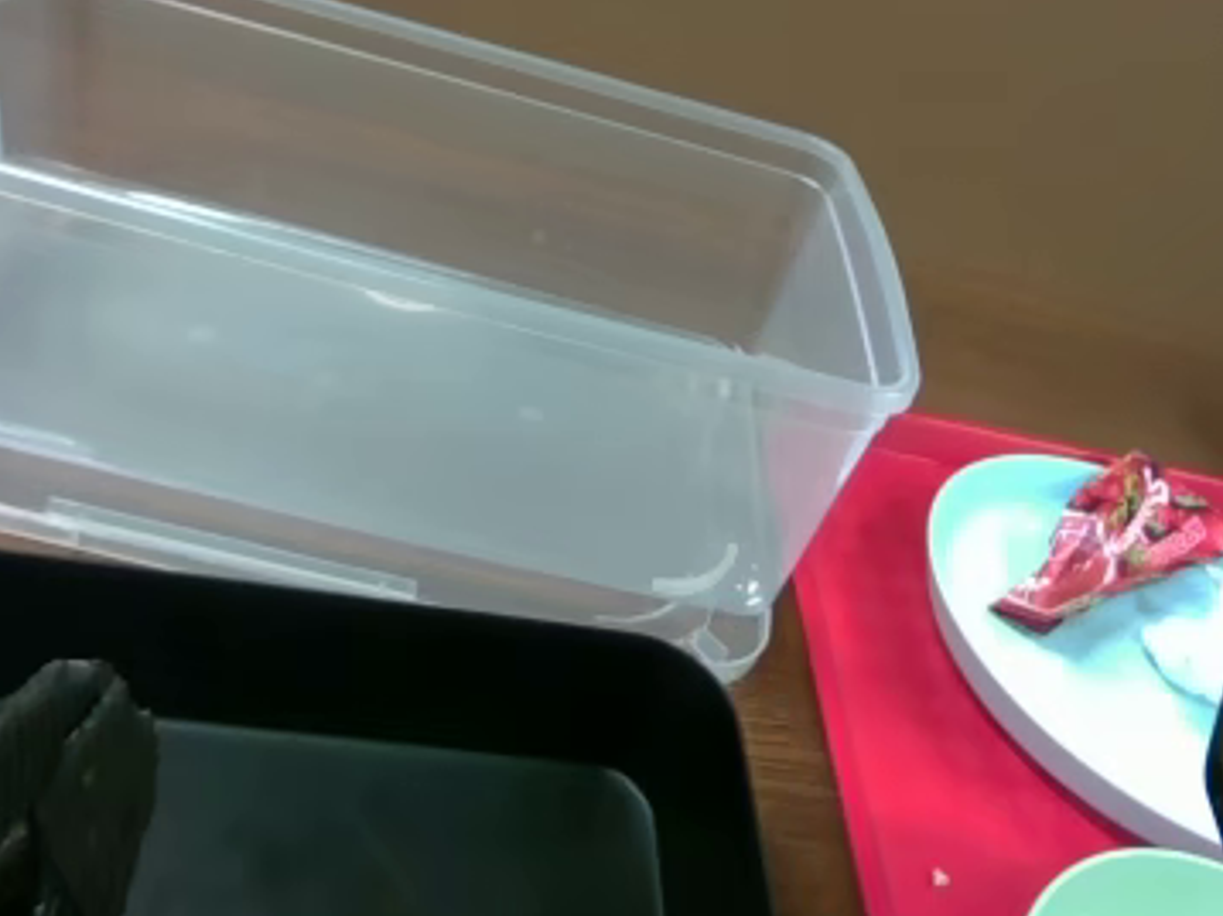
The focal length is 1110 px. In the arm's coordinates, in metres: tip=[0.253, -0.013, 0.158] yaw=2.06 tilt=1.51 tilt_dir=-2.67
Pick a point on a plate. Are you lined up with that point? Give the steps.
Plate: pixel (1057, 651)
Where the gripper would land if lowered straight down: below the image
Offset right in the image ~ 0.187 m
Offset up in the image ~ 0.212 m
Image right, in the arm's axes = (cos(yaw), sin(yaw)) = (cos(2.06), sin(2.06)) = (-0.470, 0.883)
Image up, in the arm's axes = (-sin(yaw), cos(yaw)) = (-0.883, -0.470)
Move = offset right * image right + offset up * image up = 0.187 * (-0.470, 0.883) + 0.212 * (-0.883, -0.470) = (-0.275, 0.065) m
New position = tip + move = (0.253, -0.013) + (-0.275, 0.065) = (-0.022, 0.052) m
Length of the move = sqrt((-0.275)**2 + 0.065**2) = 0.283 m
Lined up (within 0.02 m)? 0.283 >= 0.02, so no
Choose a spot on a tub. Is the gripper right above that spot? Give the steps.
Tub: pixel (309, 275)
Where the gripper would land if lowered straight down: below the image
Offset right in the image ~ -0.073 m
Offset up in the image ~ 0.172 m
Image right, in the arm's axes = (cos(yaw), sin(yaw)) = (cos(2.06), sin(2.06)) = (-0.470, 0.883)
Image up, in the arm's axes = (-sin(yaw), cos(yaw)) = (-0.883, -0.470)
Move = offset right * image right + offset up * image up = -0.073 * (-0.470, 0.883) + 0.172 * (-0.883, -0.470) = (-0.118, -0.145) m
New position = tip + move = (0.253, -0.013) + (-0.118, -0.145) = (0.135, -0.158) m
Length of the move = sqrt((-0.118)**2 + (-0.145)**2) = 0.187 m
Lined up (within 0.02 m)? 0.187 >= 0.02, so no
